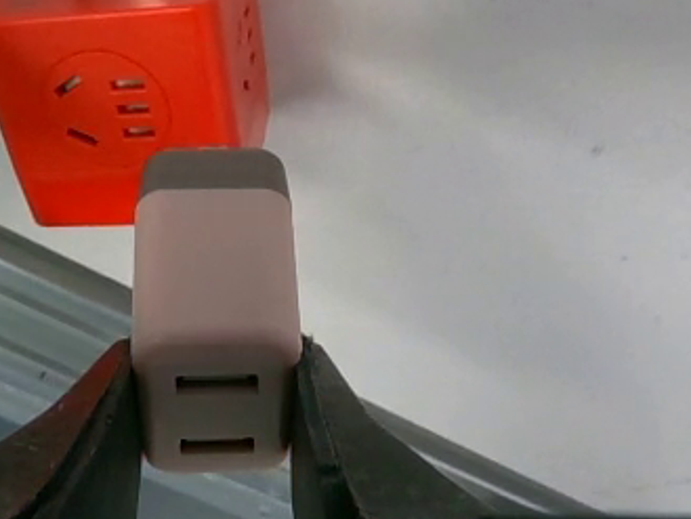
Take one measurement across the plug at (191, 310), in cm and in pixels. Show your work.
Physical span ≈ 2.5 cm
Edges: (133, 310), (297, 310)
Span in pixels = 297 - 133 = 164 px
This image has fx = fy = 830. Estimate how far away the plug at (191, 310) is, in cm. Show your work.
Distance from the camera = focal length × physical span / span in pixels = 830 × 2.5 / 164 = 12.7 cm
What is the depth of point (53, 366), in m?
0.343
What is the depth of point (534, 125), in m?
0.245
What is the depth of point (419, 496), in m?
0.080
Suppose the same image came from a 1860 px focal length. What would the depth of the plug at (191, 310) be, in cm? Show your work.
Distance from the camera = focal length × physical span / span in pixels = 1860 × 2.5 / 164 = 28.4 cm
